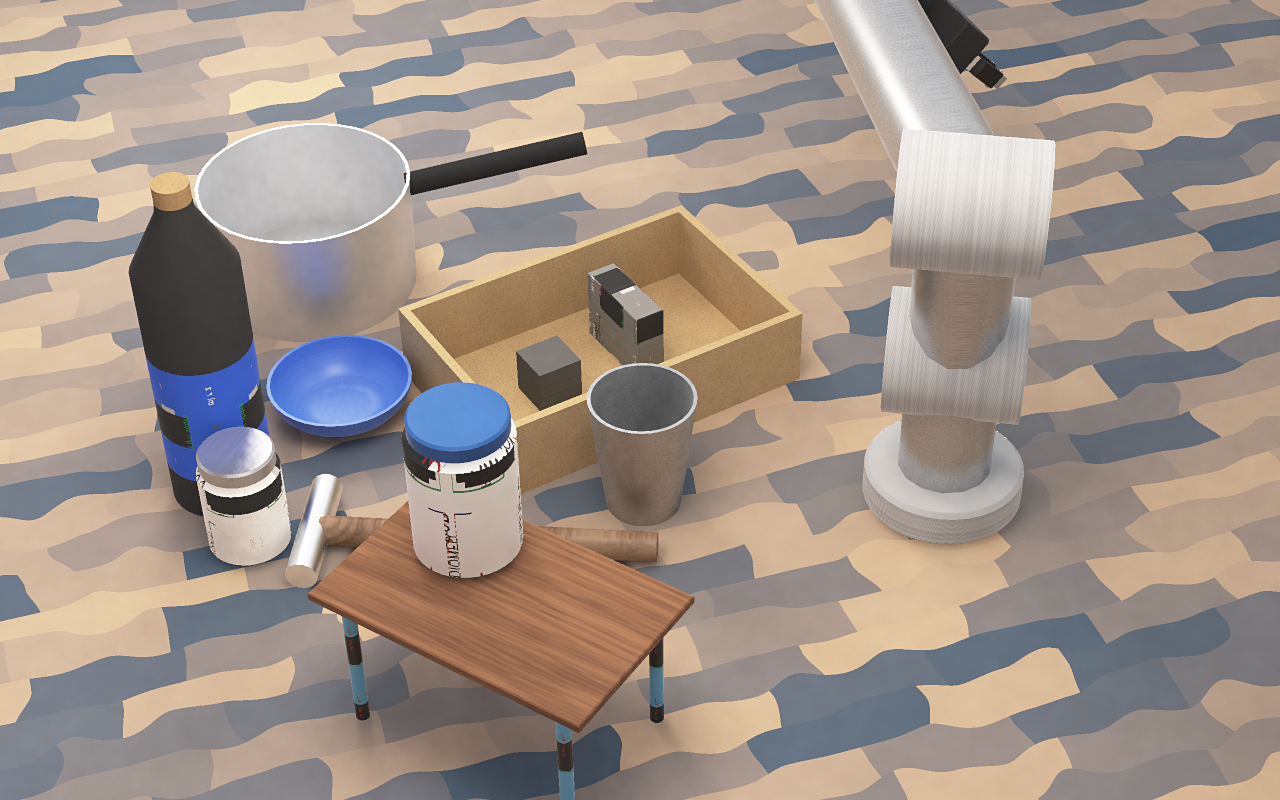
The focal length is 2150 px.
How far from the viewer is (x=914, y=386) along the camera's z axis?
1698 mm

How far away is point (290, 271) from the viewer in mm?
1948

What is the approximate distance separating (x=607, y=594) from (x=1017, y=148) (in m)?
0.44

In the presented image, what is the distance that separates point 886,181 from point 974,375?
21.62 inches

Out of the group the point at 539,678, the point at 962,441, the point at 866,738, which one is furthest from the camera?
the point at 962,441

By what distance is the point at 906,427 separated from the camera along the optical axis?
1.77 m

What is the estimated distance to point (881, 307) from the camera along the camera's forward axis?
6.666ft

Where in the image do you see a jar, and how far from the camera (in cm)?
(462, 480), 150.3 cm

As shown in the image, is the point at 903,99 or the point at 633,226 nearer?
the point at 903,99

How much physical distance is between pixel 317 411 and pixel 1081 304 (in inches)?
28.44

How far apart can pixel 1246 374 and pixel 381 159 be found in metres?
0.84

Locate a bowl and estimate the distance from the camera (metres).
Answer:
(339, 385), 1.946 metres

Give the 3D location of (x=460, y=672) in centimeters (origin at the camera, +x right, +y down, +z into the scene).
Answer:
(-12.6, 19.1, 150.6)

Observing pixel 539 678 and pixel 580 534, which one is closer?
pixel 539 678

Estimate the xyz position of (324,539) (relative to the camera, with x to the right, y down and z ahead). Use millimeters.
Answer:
(-260, 115, 1769)

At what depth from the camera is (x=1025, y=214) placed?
1.53 m

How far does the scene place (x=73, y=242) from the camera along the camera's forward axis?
2130 mm

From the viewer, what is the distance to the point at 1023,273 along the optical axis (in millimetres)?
1565

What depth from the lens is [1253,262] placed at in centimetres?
207.9
